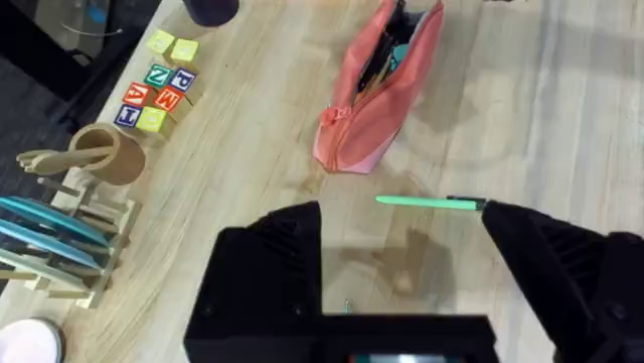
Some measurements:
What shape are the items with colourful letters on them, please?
Cubes
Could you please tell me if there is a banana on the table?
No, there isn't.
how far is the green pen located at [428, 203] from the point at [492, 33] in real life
0.263 m
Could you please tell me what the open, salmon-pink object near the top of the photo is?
A zippered pouch
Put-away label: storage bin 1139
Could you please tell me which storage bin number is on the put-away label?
The label gives storage bin number 1139.
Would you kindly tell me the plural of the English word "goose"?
Geese
